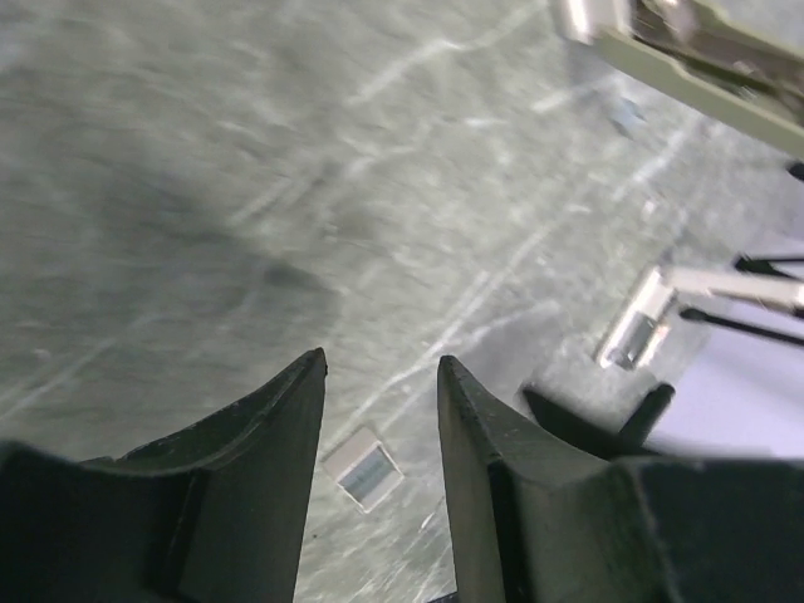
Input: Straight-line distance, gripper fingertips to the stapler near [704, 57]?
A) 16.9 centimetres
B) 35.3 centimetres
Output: A
